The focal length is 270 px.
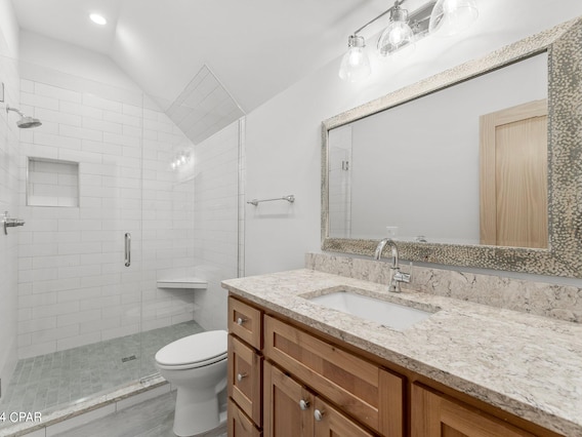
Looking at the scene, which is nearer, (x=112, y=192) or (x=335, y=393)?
(x=335, y=393)

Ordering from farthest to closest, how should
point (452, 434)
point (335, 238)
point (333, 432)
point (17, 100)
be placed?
point (17, 100) > point (335, 238) > point (333, 432) > point (452, 434)

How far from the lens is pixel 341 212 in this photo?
1.53 meters

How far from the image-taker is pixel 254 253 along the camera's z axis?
7.22 ft

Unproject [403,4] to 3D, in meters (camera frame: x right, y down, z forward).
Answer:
(0.50, -0.95, 1.21)

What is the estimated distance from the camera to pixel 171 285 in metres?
2.72

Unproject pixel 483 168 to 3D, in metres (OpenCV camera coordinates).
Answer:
(0.73, -0.19, 1.02)

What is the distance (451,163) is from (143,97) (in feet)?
9.59

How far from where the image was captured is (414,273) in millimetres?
1165

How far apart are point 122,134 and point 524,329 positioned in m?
3.14

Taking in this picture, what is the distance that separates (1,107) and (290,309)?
2.20 metres

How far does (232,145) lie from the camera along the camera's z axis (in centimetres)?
252

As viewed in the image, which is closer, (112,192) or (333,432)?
(333,432)

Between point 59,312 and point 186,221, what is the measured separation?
1.26 meters

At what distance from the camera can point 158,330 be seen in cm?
259

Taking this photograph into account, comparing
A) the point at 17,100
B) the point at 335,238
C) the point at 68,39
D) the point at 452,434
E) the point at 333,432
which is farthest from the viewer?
the point at 68,39

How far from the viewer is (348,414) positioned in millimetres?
743

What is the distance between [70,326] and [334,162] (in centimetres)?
258

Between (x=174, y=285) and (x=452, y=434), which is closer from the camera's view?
(x=452, y=434)

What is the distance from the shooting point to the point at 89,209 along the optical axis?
2424mm

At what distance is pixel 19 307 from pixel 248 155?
2130mm

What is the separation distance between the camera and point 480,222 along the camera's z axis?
1017 mm

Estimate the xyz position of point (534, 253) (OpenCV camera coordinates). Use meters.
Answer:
(0.79, 0.12, 0.87)
